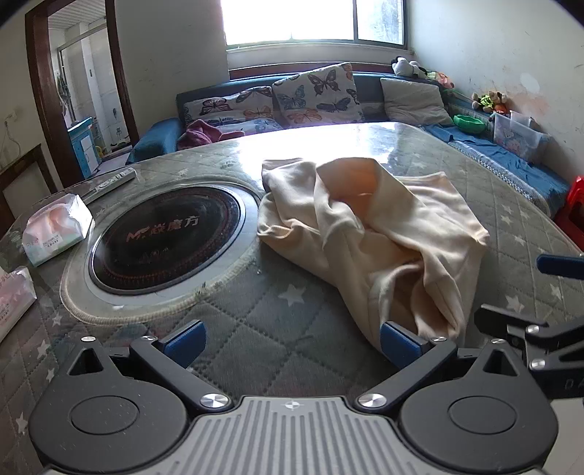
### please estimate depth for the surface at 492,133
150.7 cm.

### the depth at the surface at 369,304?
20.1 cm.

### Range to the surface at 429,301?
18.8 cm.

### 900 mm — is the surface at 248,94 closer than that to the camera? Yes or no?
No.

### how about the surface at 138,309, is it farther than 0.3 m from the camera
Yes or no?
No.

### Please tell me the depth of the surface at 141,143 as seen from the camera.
113.7 cm.

